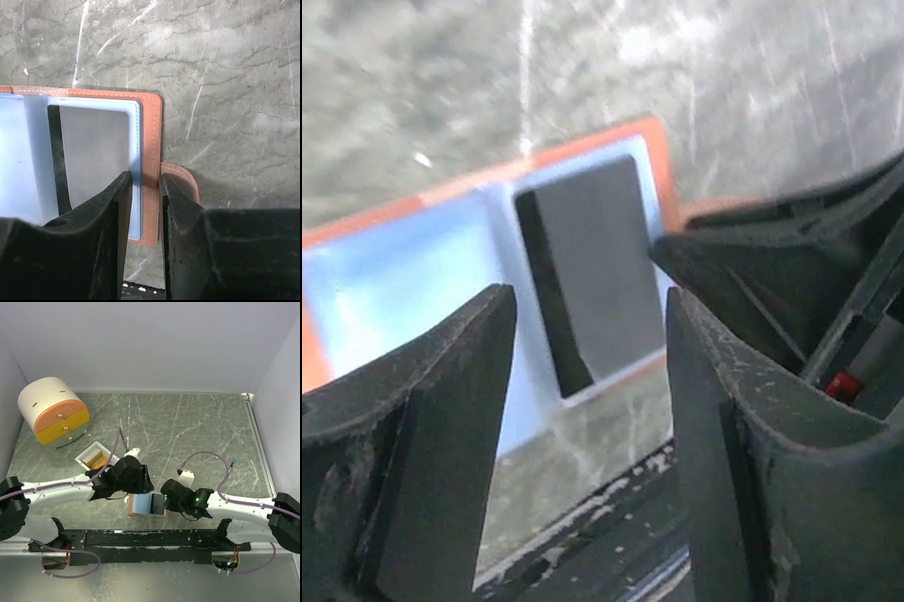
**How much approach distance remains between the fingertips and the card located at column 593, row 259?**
0.070 metres

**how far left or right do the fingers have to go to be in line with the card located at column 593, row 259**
left: 0.010 metres

